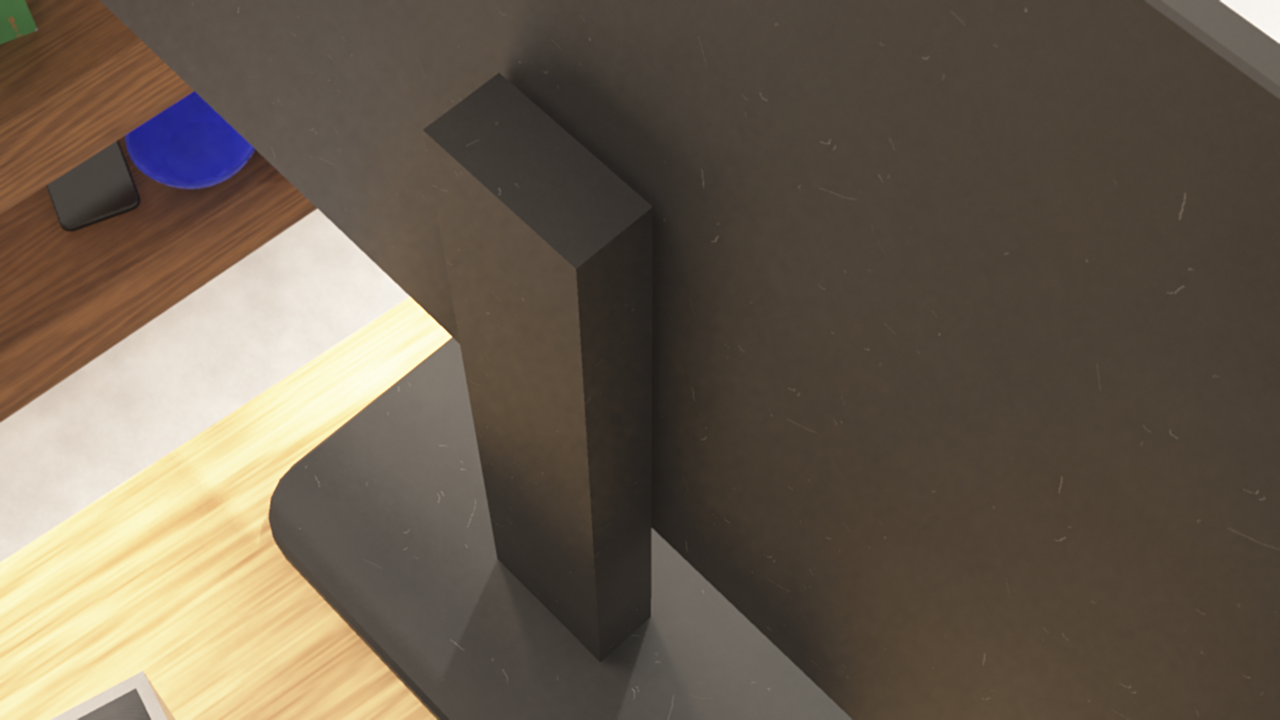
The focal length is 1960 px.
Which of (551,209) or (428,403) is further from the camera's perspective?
(428,403)

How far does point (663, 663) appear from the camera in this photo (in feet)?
2.287

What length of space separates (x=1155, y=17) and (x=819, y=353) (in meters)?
0.176

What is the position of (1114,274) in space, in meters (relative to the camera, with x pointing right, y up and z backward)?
(0.082, 0.015, -0.339)

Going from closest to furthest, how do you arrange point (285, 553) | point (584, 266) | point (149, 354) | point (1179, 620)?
point (1179, 620)
point (584, 266)
point (285, 553)
point (149, 354)

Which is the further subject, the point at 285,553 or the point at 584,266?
the point at 285,553

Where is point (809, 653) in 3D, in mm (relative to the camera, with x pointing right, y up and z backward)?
(52, -90, -600)

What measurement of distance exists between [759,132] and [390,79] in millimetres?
180

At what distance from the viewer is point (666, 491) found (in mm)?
605

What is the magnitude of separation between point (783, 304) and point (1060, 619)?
9.5cm

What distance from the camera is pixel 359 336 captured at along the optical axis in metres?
0.773

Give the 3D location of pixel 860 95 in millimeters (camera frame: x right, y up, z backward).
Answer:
(41, 49, -366)

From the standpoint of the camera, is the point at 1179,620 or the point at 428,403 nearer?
the point at 1179,620

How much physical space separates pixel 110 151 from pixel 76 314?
17.2cm

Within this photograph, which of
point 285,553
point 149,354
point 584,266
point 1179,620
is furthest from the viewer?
point 149,354

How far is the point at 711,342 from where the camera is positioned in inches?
19.65

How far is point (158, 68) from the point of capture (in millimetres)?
1584

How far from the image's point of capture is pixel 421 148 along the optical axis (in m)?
0.573

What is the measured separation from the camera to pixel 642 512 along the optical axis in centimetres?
61.8

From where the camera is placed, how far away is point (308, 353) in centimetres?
175.6

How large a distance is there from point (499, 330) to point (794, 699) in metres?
0.221

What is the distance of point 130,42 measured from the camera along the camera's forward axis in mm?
1596

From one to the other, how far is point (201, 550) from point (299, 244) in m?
1.107
